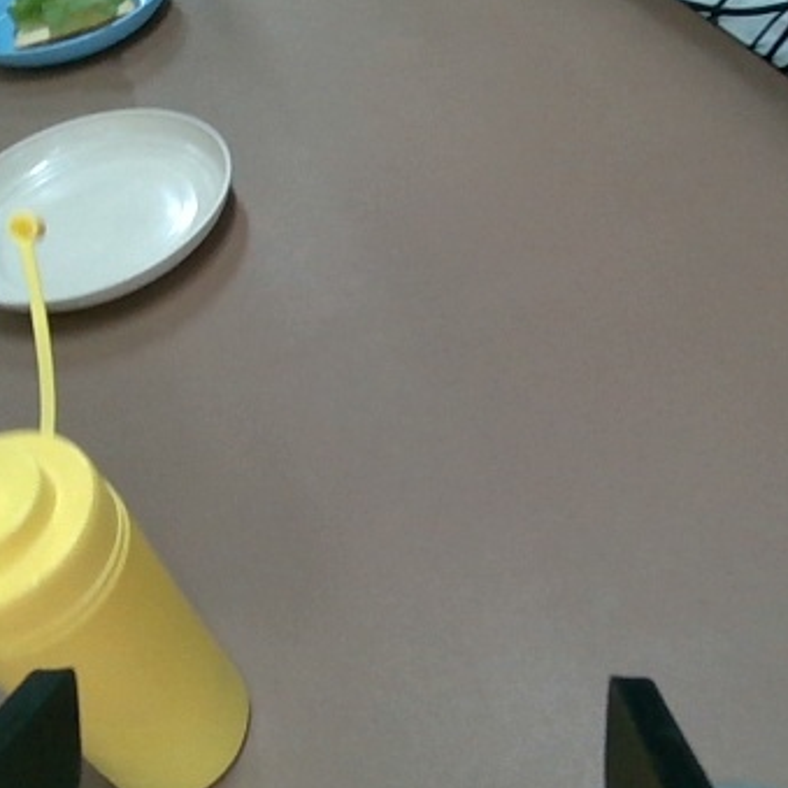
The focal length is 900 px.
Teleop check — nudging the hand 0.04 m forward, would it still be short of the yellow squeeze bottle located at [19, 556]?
Yes
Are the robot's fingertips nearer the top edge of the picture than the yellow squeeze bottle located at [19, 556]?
No.
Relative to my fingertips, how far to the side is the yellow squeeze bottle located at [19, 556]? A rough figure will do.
My estimate is 0.09 m left.
